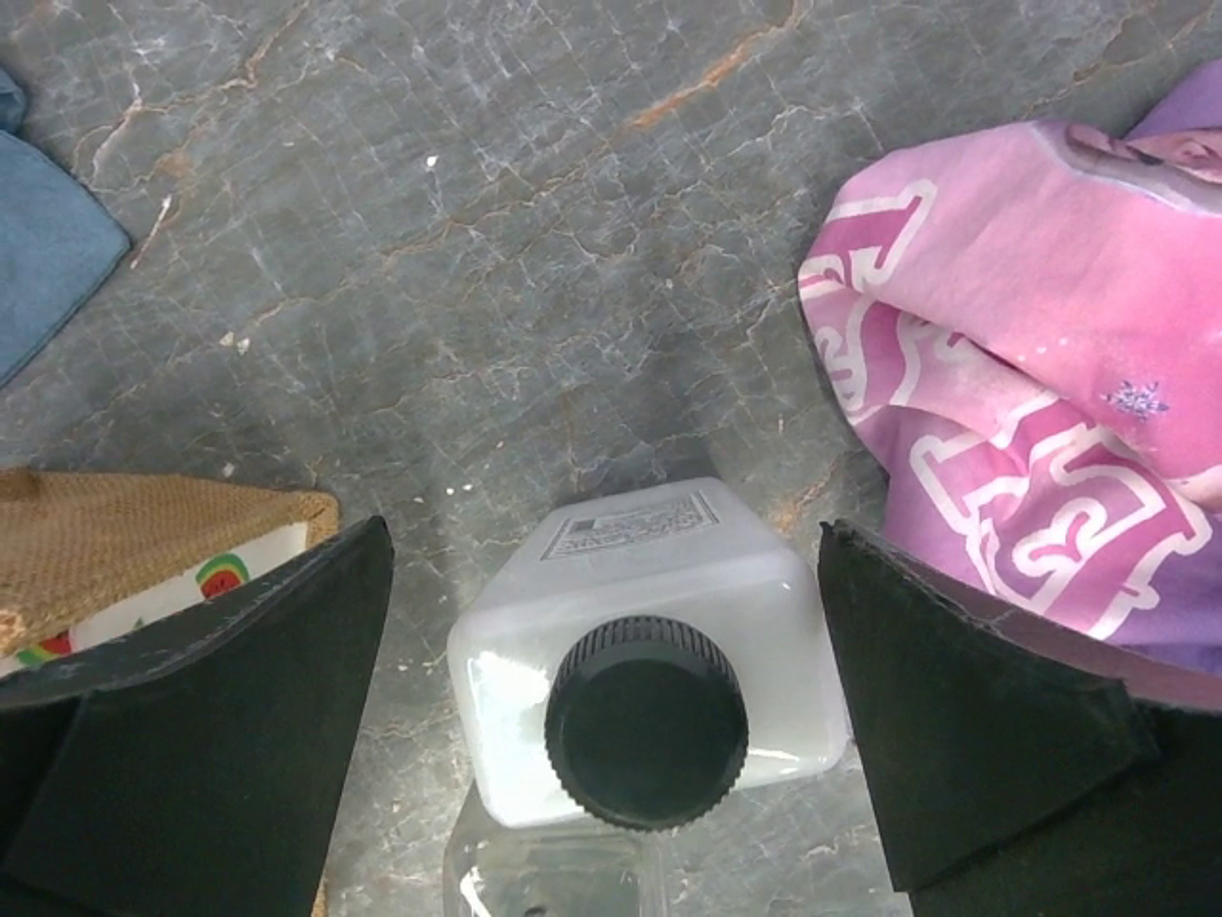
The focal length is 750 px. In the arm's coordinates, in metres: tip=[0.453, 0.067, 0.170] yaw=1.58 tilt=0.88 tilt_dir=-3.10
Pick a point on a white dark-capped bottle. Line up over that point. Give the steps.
White dark-capped bottle: pixel (650, 660)
Spot straight below the gripper: (611, 524)
Error right in the picture ≈ 0.010 m
Error up in the picture ≈ -0.016 m
Picture right, in the arm's axes = (cos(yaw), sin(yaw)) = (cos(1.58), sin(1.58)) = (-0.009, 1.000)
Picture up, in the arm's axes = (-sin(yaw), cos(yaw)) = (-1.000, -0.009)
Move = error right * picture right + error up * picture up = 0.010 * (-0.009, 1.000) + (-0.016) * (-1.000, -0.009) = (0.016, 0.010) m
New position = tip + move = (0.453, 0.067) + (0.016, 0.010) = (0.469, 0.077) m
Distance to move = sqrt(0.016^2 + 0.010^2) = 0.019 m
Lined up already (within 0.02 m)? 0.019 < 0.02, so yes
